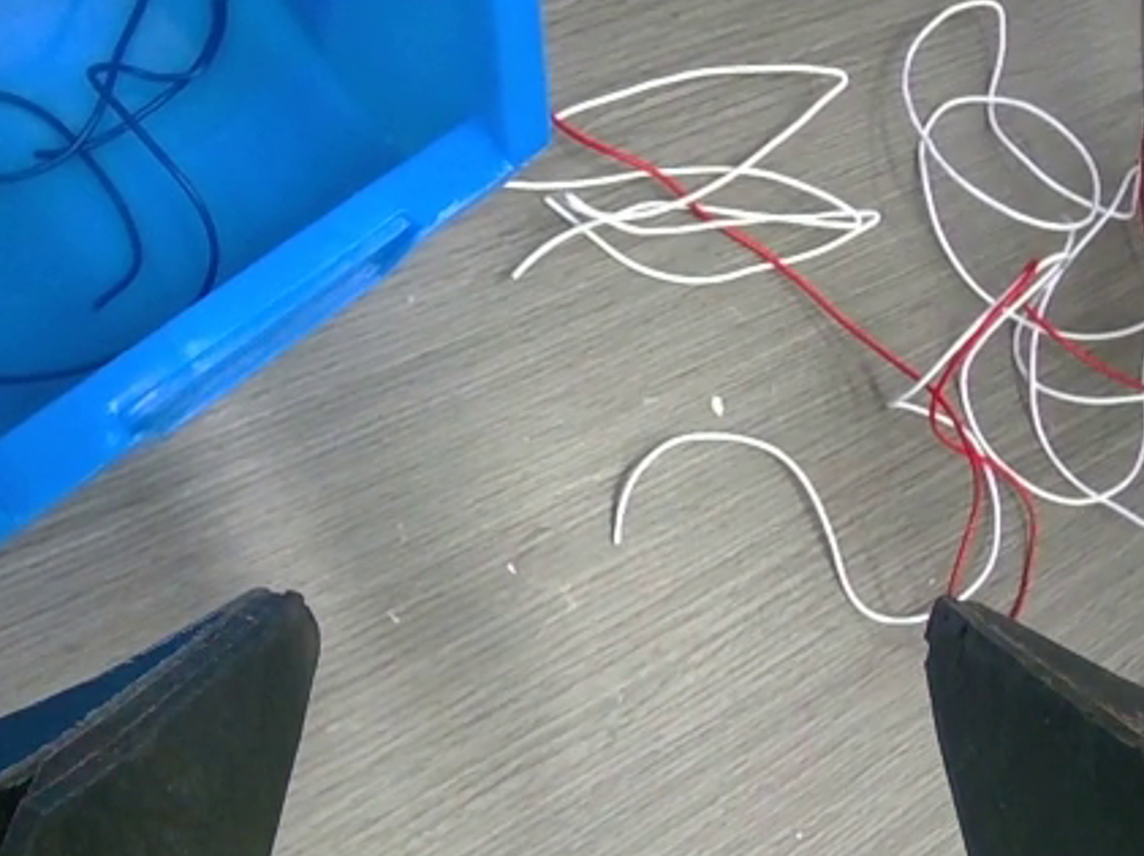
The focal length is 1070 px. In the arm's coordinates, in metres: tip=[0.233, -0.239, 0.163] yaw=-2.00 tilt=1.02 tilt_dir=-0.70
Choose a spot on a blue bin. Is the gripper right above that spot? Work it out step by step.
Blue bin: at (129, 93)
Where the gripper would land: (402, 602)
Gap right in the picture ≈ -0.071 m
Gap up in the picture ≈ 0.125 m
Picture right, in the arm's axes = (cos(yaw), sin(yaw)) = (cos(-2.00), sin(-2.00)) = (-0.416, -0.909)
Picture up, in the arm's axes = (-sin(yaw), cos(yaw)) = (0.909, -0.416)
Move = gap right × picture right + gap up × picture up = -0.071 × (-0.416, -0.909) + 0.125 × (0.909, -0.416) = (0.143, 0.013) m
Goal = tip + move = (0.233, -0.239) + (0.143, 0.013) = (0.376, -0.226) m
Length of the move = √(0.143² + 0.013²) = 0.144 m
Lined up (within 0.02 m)? 0.144 ≥ 0.02, so no
